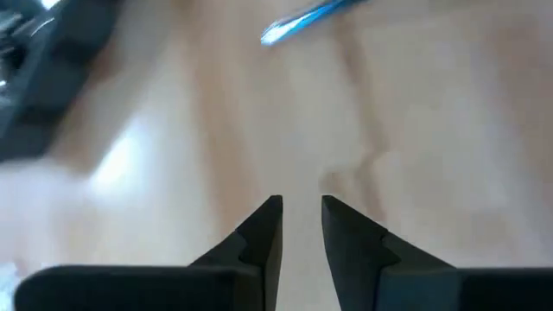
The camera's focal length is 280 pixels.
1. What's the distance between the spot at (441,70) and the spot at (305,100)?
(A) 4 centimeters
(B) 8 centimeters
B
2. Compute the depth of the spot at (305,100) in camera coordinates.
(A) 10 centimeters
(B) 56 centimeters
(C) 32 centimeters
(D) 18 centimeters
D
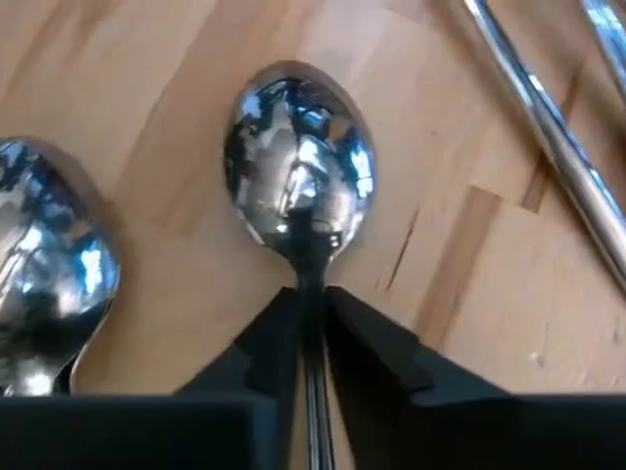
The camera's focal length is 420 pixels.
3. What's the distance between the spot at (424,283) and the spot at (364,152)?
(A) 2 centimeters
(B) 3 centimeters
B
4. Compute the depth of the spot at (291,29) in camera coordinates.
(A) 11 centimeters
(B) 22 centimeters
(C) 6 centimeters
A
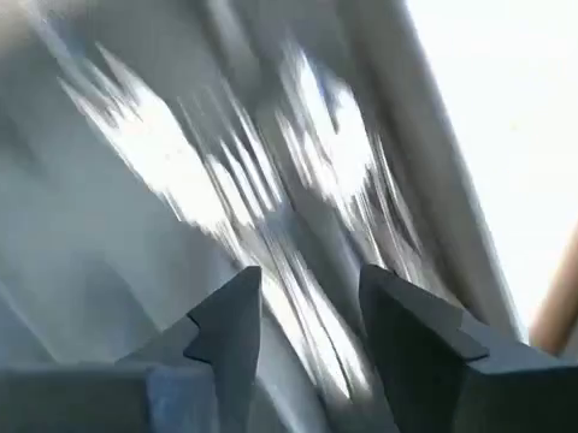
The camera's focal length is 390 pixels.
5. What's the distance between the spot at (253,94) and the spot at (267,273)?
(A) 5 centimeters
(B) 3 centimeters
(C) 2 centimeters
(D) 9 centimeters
D
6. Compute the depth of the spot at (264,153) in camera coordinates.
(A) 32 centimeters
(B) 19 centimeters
B
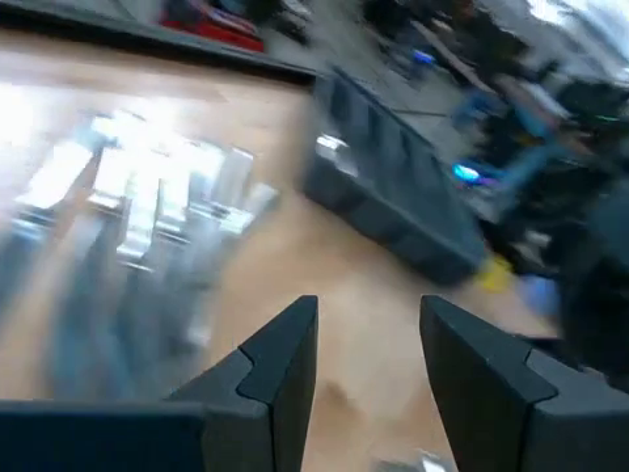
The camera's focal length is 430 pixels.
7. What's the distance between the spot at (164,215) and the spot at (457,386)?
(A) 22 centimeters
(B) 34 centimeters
A
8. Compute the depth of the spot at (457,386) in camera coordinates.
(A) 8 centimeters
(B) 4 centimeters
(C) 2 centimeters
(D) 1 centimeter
A
